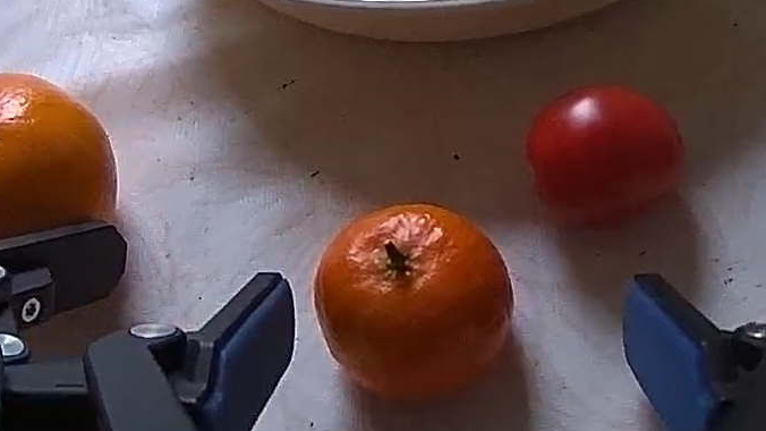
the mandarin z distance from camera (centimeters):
15.0
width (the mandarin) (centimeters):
3.7
